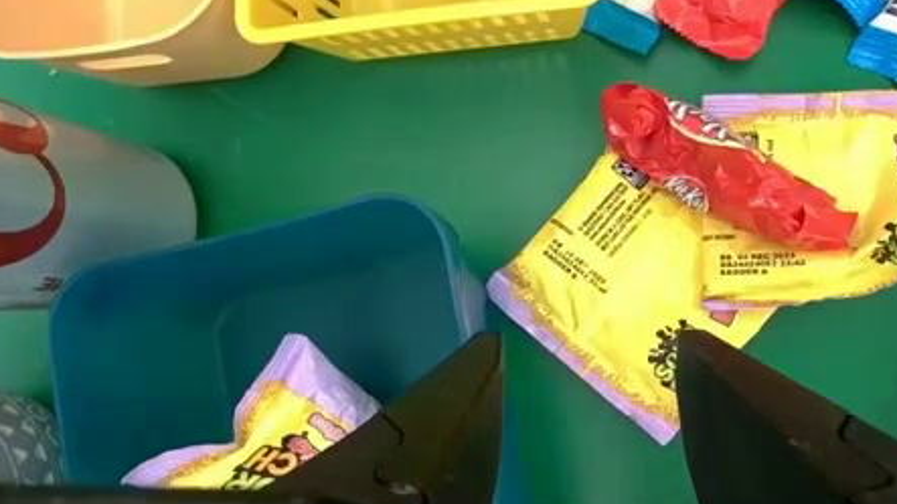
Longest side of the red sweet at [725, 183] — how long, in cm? About 8.7 centimetres
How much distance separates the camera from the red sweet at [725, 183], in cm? About 20.0 centimetres
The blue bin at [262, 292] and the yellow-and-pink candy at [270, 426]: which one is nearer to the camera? The yellow-and-pink candy
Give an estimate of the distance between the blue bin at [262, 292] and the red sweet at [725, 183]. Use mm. About 170 millimetres
